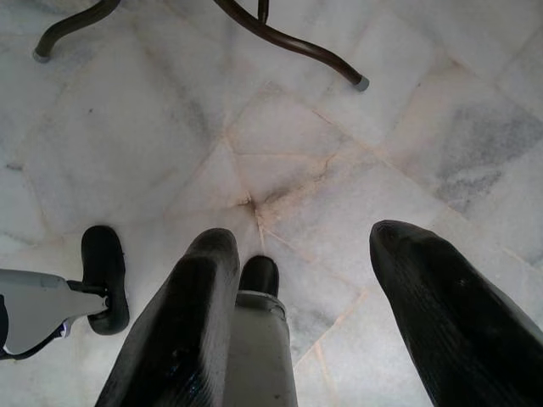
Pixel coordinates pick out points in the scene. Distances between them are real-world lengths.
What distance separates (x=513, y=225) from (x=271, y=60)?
0.567m

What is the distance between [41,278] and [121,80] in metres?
0.420

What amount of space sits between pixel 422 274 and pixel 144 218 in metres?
0.647

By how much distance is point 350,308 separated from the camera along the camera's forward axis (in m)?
0.640

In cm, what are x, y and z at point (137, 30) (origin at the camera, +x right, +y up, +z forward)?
(-26.9, 34.0, 68.0)

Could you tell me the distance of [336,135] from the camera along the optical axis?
2.193ft

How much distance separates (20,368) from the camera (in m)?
0.637

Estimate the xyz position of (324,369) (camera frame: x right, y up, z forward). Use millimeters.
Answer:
(95, -308, 630)

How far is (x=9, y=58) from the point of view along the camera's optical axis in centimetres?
67.5

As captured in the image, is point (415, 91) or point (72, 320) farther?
point (415, 91)

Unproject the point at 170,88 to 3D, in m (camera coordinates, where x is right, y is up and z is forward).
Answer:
(-0.200, 0.222, 0.673)

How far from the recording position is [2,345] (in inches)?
13.64

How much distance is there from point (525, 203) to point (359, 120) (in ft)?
1.171

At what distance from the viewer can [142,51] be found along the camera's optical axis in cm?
67.7

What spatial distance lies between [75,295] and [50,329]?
75mm

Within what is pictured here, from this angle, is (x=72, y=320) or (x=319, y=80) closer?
(x=72, y=320)

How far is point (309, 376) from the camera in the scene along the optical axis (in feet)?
2.063

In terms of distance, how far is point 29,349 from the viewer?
0.377 m

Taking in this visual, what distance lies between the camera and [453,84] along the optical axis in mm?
684

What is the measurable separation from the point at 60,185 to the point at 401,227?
720 mm
